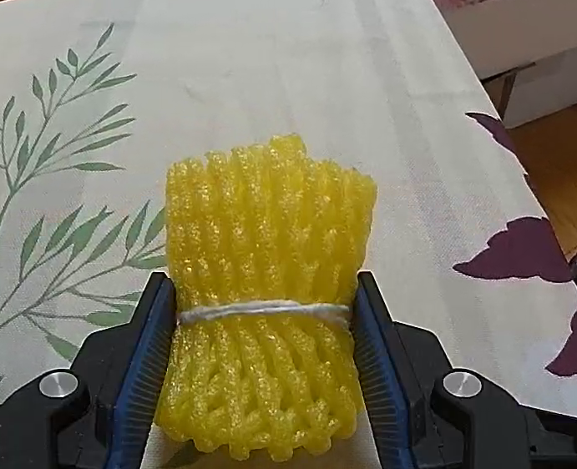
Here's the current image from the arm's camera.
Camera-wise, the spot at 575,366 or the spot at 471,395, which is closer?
spot at 471,395
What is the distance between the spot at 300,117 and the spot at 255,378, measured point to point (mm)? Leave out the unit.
128
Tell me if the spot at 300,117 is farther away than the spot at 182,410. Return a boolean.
True
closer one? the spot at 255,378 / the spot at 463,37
spot at 255,378
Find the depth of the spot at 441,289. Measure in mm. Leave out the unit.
157
